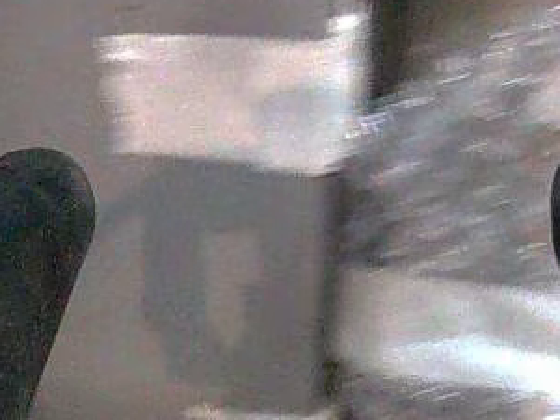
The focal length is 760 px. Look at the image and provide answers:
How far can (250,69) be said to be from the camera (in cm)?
18.5

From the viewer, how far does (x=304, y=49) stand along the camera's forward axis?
177 millimetres

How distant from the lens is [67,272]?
95 mm

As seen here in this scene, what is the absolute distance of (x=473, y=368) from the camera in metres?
0.216

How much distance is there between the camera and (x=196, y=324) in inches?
9.74

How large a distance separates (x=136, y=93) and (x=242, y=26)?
0.038 m

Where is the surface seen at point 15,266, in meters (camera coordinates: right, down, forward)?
(-0.027, 0.006, 0.076)

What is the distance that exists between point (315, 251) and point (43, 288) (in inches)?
5.30

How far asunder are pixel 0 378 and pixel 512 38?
127mm

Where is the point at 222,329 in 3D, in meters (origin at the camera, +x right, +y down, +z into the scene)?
(-0.019, 0.038, 0.246)

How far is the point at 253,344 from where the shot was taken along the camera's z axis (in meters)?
0.246

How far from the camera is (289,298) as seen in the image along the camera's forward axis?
0.229 meters

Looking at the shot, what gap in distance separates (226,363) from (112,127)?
9.1 cm

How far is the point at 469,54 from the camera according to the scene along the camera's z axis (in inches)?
6.52

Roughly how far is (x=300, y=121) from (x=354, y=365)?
0.288 ft

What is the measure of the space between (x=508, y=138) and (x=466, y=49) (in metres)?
0.022

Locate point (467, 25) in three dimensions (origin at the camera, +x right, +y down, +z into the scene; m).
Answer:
(0.041, -0.041, 0.163)

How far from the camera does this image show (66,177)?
94mm
